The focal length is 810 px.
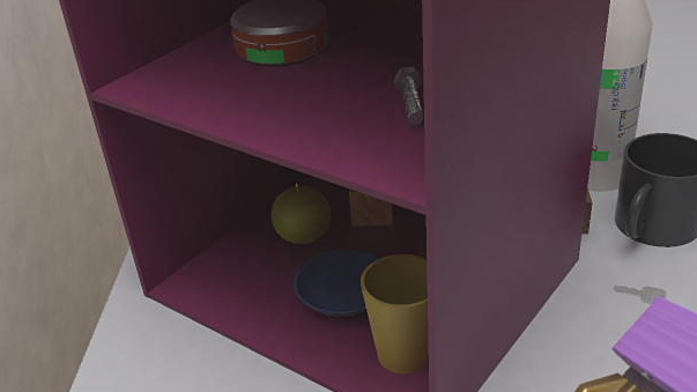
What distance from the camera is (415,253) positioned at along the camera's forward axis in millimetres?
837

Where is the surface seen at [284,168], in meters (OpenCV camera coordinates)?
(-0.074, -0.032, 0.944)

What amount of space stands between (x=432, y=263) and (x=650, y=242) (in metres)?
0.385

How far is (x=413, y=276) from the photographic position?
0.704 meters

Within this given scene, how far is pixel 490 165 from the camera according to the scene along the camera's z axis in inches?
22.30

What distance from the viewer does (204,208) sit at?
2.785 ft

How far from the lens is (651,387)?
1.134ft

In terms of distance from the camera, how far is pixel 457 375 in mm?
633

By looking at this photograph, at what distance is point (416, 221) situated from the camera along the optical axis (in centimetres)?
88.4

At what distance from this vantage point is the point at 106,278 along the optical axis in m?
1.366

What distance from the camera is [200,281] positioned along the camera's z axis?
824 mm

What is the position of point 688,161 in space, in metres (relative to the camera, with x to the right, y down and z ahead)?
(0.356, -0.036, 0.851)

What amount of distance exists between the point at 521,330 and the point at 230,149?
1.154 feet

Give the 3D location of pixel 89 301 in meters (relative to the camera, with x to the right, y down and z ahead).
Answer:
(-0.412, 0.168, 1.287)
